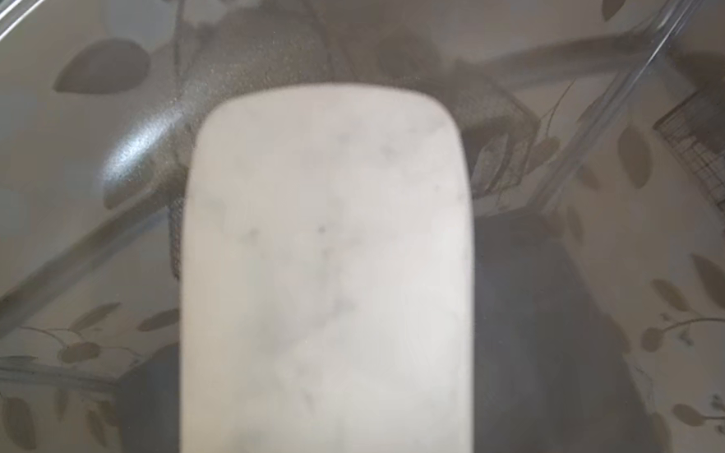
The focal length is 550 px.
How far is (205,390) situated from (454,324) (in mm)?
36

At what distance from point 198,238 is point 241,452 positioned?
0.093 ft

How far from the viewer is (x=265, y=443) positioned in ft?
0.24

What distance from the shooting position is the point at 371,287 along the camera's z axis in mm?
77

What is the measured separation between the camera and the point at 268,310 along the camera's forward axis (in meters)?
0.07

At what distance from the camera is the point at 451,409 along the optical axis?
2.99 inches

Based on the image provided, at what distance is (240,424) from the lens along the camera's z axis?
2.87 inches

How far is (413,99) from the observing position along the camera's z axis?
91mm

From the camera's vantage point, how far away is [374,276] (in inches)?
3.06

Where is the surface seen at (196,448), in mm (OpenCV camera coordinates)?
(-23, 28, 72)

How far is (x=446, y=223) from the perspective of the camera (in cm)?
8.3

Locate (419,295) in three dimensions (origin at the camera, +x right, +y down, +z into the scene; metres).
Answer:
(0.008, 0.009, 0.078)

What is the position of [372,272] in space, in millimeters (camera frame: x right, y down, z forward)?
(1, 6, 78)

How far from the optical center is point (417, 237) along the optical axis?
8.1 cm
